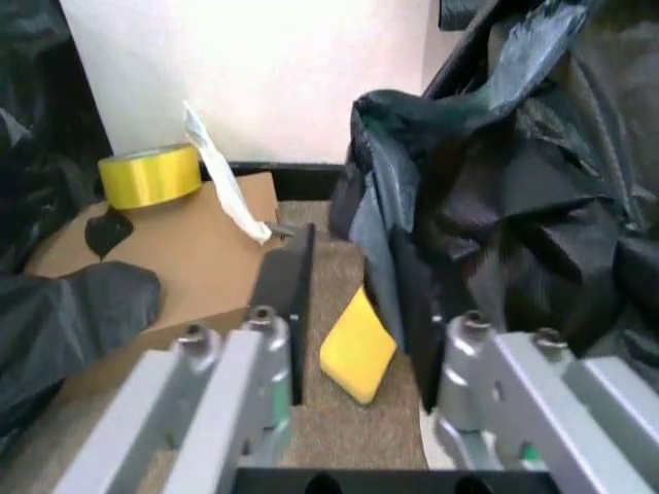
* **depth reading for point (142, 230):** 407 mm
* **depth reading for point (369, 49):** 423 mm
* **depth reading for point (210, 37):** 419 mm
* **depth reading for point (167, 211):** 423 mm
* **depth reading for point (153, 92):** 455 mm
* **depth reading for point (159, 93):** 456 mm
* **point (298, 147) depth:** 496 mm
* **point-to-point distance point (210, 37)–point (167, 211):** 174 mm
